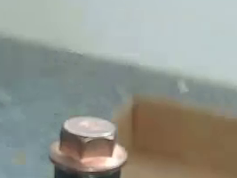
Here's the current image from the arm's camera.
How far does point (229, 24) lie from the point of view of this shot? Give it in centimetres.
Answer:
43.0 cm
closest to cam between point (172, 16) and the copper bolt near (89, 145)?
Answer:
The copper bolt near (89, 145)
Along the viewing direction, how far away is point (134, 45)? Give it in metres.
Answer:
0.491 m
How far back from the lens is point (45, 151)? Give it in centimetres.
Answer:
32.6 cm
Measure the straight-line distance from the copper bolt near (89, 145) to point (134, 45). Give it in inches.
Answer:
15.8 in
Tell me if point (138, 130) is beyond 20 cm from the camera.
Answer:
Yes
